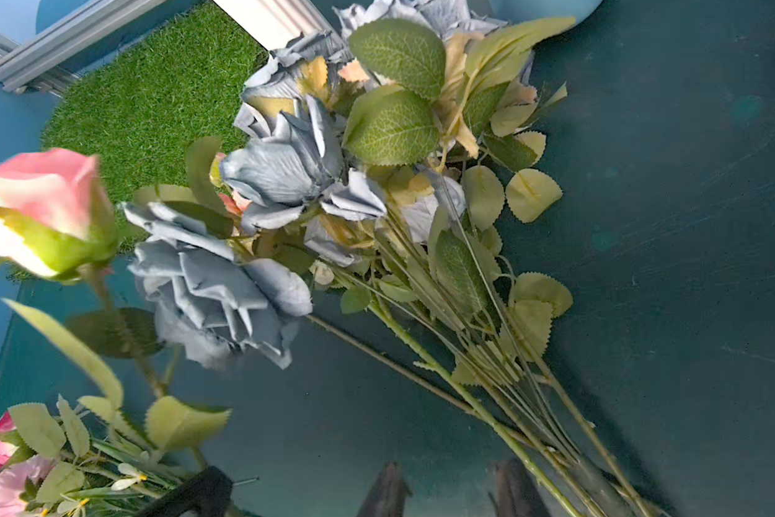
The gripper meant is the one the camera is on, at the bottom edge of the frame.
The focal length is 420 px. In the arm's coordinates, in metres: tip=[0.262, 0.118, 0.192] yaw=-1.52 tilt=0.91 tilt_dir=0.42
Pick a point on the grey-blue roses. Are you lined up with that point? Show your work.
Grey-blue roses: pixel (221, 290)
Going straight down, the gripper lands at: (570, 452)
Error right in the picture ~ -0.125 m
Error up in the picture ~ 0.065 m
Picture right, in the arm's axes = (cos(yaw), sin(yaw)) = (cos(-1.52), sin(-1.52)) = (0.051, -0.999)
Picture up, in the arm's axes = (-sin(yaw), cos(yaw)) = (0.999, 0.051)
Move = error right * picture right + error up * picture up = -0.125 * (0.051, -0.999) + 0.065 * (0.999, 0.051) = (0.059, 0.128) m
Target = tip + move = (0.262, 0.118) + (0.059, 0.128) = (0.321, 0.246) m
Distance to move = sqrt(0.059**2 + 0.128**2) = 0.141 m
Lined up (within 0.02 m)? 0.141 >= 0.02, so no
